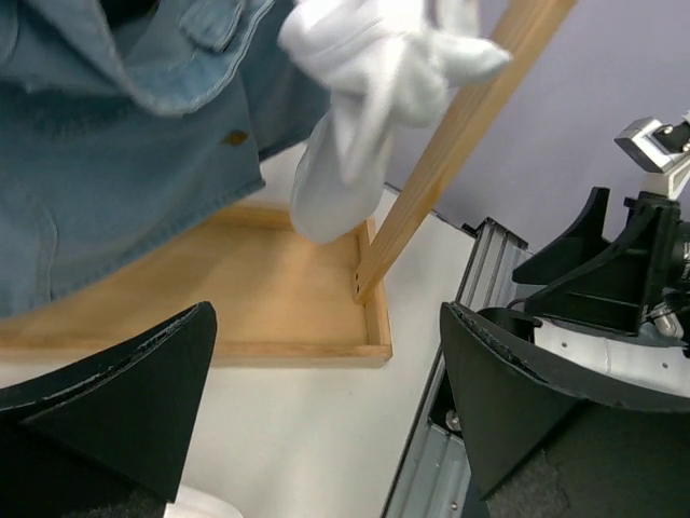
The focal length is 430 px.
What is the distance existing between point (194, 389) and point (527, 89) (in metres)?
0.647

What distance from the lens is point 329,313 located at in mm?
615

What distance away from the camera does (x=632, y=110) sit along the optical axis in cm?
56.9

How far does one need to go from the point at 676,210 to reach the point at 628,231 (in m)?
0.031

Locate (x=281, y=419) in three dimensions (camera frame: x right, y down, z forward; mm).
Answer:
(-76, 195, 530)

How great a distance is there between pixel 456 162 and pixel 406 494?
0.401m

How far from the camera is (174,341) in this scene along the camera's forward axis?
113mm

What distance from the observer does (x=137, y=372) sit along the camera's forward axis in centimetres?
9.4

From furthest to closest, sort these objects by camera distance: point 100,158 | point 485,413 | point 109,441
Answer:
1. point 100,158
2. point 485,413
3. point 109,441

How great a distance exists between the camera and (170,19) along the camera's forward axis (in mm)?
270

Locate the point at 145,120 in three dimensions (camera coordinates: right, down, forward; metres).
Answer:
(-0.152, -0.110, 0.323)

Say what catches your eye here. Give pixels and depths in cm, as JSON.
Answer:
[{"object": "skirt", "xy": [108, 139], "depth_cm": 30.5}, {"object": "white garment", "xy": [366, 97], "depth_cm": 20.7}]

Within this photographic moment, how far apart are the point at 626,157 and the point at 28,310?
745 millimetres

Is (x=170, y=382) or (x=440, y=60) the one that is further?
(x=440, y=60)

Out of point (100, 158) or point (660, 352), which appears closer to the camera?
point (100, 158)

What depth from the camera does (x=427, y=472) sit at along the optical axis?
1.778ft

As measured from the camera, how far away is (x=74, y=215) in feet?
0.990

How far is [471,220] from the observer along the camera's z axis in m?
0.829
